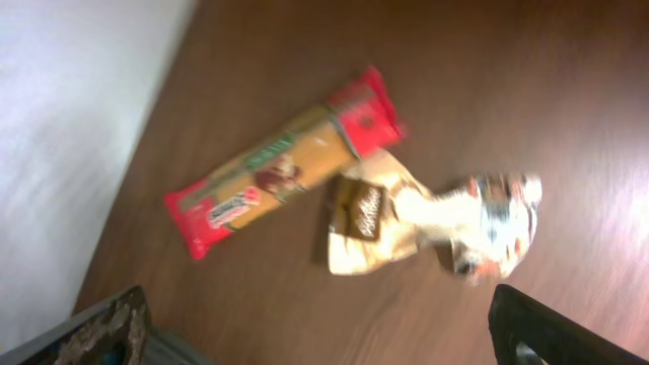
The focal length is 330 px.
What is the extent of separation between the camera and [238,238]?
17.36 inches

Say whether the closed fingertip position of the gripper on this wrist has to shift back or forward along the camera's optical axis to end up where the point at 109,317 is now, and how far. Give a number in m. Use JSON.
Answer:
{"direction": "back", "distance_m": 0.022}

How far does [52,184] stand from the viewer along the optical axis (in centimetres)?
39.5

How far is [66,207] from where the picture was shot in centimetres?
42.8

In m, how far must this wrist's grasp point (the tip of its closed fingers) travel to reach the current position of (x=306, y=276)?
0.335

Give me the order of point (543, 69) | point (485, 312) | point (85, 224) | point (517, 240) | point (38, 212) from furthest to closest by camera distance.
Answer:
1. point (85, 224)
2. point (38, 212)
3. point (543, 69)
4. point (517, 240)
5. point (485, 312)

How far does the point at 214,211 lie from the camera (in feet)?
1.346

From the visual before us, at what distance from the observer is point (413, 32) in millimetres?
396

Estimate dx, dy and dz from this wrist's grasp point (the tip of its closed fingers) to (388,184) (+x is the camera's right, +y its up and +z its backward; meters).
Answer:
(0.074, 0.032, -0.269)

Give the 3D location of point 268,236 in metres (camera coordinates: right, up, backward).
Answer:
(-0.070, -0.072, -0.431)

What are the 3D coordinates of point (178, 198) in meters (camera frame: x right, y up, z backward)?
(-0.188, -0.022, -0.433)

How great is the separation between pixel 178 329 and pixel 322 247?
0.240m

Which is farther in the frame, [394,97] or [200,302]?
[200,302]

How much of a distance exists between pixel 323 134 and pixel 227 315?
27.6 centimetres

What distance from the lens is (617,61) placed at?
34.8cm

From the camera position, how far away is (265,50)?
17.31 inches

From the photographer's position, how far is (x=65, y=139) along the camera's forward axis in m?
0.387

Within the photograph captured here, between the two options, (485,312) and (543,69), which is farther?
(543,69)

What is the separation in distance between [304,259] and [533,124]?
1.019 feet

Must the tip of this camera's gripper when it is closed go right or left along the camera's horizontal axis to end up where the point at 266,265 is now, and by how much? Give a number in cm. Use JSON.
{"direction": "left", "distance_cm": 7.2}

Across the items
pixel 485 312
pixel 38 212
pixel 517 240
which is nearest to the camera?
pixel 485 312

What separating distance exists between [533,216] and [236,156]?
36.1 cm

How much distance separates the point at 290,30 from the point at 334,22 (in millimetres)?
59

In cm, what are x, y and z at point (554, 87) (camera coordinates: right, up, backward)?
(25.8, 10.4, -36.1)

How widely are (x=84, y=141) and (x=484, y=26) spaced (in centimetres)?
50.4

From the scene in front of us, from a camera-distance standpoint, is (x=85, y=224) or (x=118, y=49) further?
(x=85, y=224)

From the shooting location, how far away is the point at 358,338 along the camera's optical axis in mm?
402
